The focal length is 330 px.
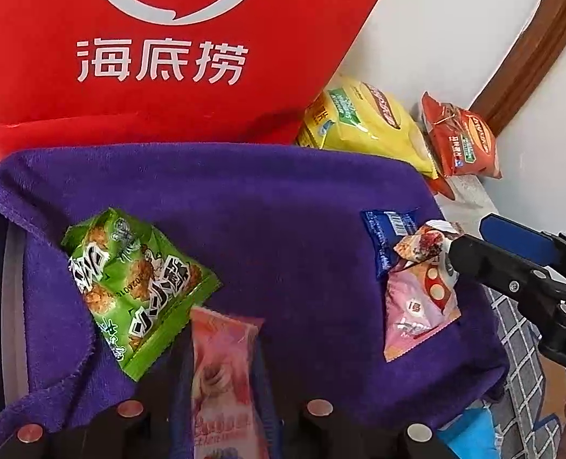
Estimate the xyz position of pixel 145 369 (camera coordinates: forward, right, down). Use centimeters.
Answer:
(14.2, -6.6, 6.9)

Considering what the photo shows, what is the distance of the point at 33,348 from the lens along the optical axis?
11.9 cm

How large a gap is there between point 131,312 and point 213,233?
84mm

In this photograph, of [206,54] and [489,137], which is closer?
[206,54]

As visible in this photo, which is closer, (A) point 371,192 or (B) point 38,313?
(B) point 38,313

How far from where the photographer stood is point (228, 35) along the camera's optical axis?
15.9cm

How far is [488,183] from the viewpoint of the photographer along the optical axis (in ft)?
1.862

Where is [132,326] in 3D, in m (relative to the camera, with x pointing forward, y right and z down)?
(0.134, -0.067, 0.044)

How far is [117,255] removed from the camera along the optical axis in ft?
0.410

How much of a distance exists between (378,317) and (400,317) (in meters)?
0.019

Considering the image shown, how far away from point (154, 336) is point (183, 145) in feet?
0.385

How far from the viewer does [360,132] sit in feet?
0.939

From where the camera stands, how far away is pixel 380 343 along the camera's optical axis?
21.2 centimetres

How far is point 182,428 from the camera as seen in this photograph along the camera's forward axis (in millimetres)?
65

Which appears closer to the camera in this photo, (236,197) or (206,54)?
(206,54)

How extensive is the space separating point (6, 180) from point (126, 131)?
3.17 inches

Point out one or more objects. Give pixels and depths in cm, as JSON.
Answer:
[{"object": "long pink snack bar wrapper", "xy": [227, 421], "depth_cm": 8.1}, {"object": "purple towel", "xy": [283, 211], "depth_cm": 23.9}, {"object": "green snack pack", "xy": [135, 283], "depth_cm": 13.2}]

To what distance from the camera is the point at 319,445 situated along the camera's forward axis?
6.2cm
